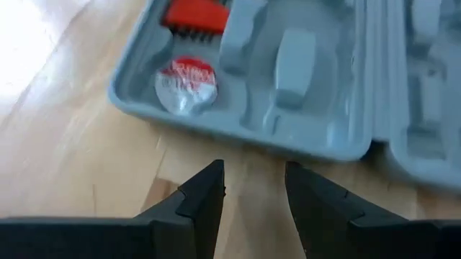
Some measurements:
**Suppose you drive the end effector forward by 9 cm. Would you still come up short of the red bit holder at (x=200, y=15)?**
No.

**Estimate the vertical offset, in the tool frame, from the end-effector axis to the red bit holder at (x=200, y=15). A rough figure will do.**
0.07 m up.

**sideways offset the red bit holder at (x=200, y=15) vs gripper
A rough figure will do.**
0.03 m to the left.

